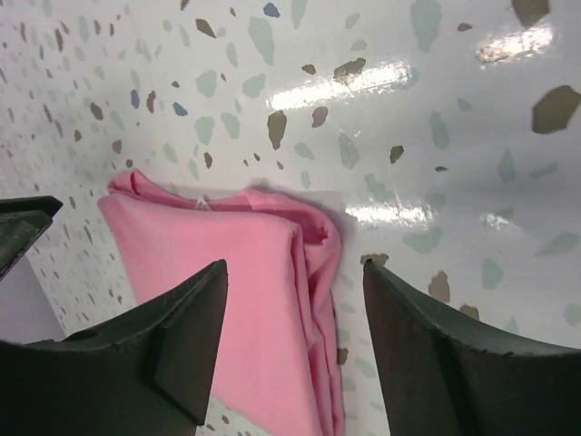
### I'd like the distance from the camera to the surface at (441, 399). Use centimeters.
6.8 cm

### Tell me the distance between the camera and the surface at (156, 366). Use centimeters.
7.3 cm

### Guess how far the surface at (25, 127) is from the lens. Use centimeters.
45.1 cm

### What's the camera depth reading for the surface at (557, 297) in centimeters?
16.3 cm

